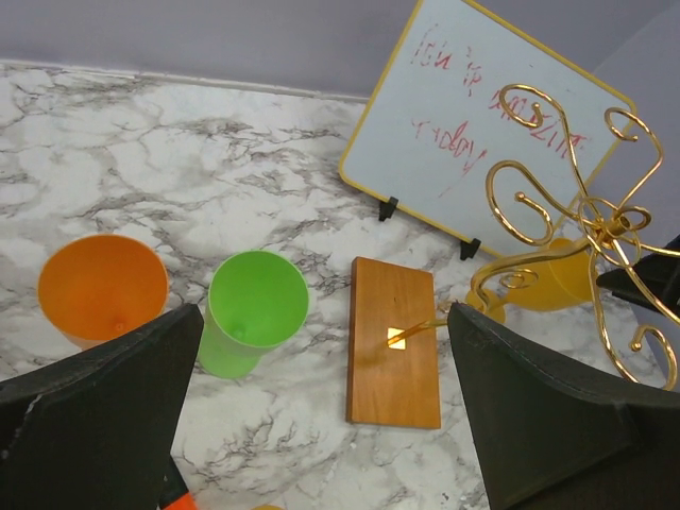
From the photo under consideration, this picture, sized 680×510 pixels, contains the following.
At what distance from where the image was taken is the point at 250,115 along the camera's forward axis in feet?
2.044

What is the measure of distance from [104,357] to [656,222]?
933mm

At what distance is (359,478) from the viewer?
18.42 inches

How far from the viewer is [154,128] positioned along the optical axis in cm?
55.2

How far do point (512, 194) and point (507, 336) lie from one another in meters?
0.576

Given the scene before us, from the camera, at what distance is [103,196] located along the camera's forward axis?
0.488 meters

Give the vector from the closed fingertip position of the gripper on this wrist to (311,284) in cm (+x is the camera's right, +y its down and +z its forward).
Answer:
(-3.5, 1.3, 39.6)

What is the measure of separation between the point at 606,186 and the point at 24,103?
99.4 centimetres

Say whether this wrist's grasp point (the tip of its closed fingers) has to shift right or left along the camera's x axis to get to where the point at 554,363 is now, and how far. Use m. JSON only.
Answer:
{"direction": "right", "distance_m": 0.053}

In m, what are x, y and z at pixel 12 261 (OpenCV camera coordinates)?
(-0.341, 0.002, 0.424)

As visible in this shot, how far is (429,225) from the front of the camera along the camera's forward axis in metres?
0.668

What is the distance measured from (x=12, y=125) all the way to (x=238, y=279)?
36.1cm

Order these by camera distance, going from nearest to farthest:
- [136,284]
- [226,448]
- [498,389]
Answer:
[498,389]
[136,284]
[226,448]

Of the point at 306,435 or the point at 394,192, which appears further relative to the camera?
the point at 394,192

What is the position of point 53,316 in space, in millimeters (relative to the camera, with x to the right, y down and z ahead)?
(-201, 39, 286)

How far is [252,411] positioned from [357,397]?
0.120m

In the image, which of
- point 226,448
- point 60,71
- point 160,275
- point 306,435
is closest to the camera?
point 160,275

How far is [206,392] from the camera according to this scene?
0.444 meters

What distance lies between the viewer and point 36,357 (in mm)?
399

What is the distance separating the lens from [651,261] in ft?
1.473

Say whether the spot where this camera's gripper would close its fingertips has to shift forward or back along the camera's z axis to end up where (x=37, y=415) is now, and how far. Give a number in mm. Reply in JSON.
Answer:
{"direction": "back", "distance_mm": 79}

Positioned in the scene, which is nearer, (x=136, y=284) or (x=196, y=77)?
(x=136, y=284)

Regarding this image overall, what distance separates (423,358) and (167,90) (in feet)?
1.676

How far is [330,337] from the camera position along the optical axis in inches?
20.65

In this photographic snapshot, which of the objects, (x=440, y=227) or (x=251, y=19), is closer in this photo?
(x=251, y=19)

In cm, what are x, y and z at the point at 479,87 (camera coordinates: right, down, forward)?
(18.5, -23.5, 56.3)

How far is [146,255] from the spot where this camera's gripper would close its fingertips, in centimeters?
22.9
